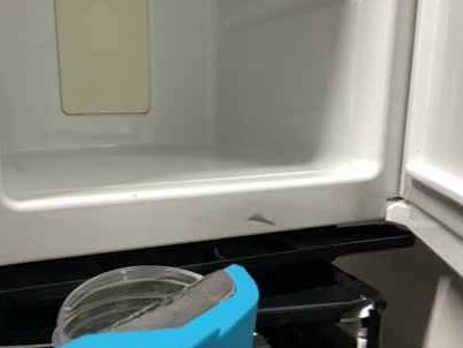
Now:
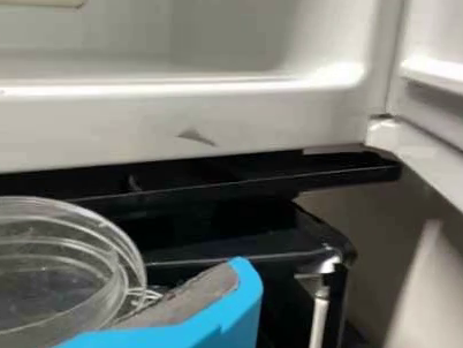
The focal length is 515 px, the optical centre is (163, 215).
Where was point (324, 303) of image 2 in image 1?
[363, 341]
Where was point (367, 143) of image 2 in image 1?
[387, 218]
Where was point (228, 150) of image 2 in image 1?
[283, 228]
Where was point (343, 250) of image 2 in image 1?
[376, 299]
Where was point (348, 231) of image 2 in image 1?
[379, 287]
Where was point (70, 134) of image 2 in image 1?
[176, 221]
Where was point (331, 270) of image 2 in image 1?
[367, 315]
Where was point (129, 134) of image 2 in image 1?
[214, 219]
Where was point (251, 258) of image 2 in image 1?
[306, 307]
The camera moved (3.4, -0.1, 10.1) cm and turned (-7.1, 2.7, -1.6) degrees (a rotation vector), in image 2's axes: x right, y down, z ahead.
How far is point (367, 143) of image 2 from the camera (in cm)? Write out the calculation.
Same point in image 1: (387, 218)
Lens distortion: small
With the camera's turn undone = (387, 218) rotated by (7.1, -2.7, 1.6) degrees = (361, 160)
Parallax in y = 160 - 143 = 17 px
Pixels from centre = 160 - 215 = -55 px
Depth = (focal length * move down - pixels from centre * move ahead) / parallax = (515 * (-0.1) - (-55) * 10.1) / 17 = (-51.5 - (-555.5)) / 17 = 504 / 17 = 29.6 cm
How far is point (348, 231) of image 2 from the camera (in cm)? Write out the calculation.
Same point in image 1: (379, 287)
Lens distortion: small
With the camera's turn undone = (379, 287) rotated by (7.1, -2.7, 1.6) degrees = (348, 227)
Parallax in y = 227 - 231 = -4 px, too small to triangulate
Estimated depth ≈ 40.3 cm
